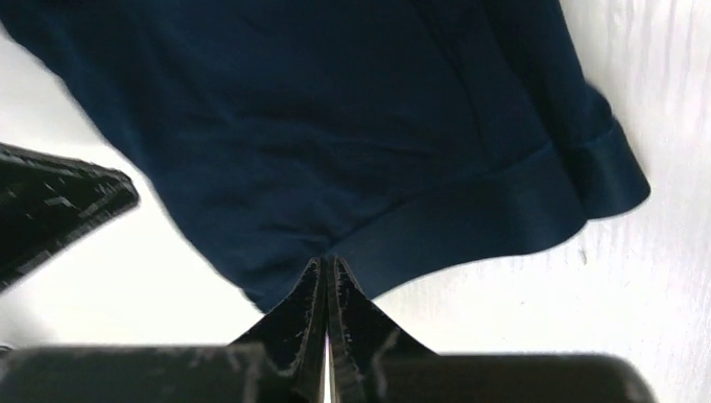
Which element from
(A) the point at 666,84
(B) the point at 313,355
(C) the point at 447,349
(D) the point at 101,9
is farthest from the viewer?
(C) the point at 447,349

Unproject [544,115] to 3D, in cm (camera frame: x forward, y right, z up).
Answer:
(14.8, 6.0, 2.8)

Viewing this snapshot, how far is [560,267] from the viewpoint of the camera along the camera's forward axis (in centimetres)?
18.2

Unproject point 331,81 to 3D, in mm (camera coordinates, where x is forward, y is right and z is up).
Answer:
(165, -9, 44)

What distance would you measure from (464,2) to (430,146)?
48 millimetres

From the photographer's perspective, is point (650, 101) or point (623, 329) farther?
point (623, 329)

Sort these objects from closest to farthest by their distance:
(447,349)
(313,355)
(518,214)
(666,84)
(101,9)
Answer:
(313,355)
(666,84)
(518,214)
(101,9)
(447,349)

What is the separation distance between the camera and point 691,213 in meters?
0.154

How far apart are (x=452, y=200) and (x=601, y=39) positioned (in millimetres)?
69

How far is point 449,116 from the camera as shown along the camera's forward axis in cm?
15.6

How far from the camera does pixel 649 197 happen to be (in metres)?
0.156

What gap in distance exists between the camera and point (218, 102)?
18.5 centimetres

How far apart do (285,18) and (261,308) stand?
0.149 metres

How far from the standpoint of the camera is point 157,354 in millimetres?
33

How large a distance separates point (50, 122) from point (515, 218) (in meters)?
0.244

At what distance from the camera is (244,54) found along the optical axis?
0.172m

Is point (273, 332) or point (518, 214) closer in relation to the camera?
point (273, 332)

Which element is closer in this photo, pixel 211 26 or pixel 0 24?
pixel 211 26

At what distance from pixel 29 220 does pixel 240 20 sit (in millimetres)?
99

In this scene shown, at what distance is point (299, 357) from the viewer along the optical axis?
69 mm

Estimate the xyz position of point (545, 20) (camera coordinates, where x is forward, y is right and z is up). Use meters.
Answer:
(0.134, 0.055, 0.053)

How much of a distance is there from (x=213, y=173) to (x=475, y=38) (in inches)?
4.80

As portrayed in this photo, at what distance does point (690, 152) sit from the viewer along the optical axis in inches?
5.69
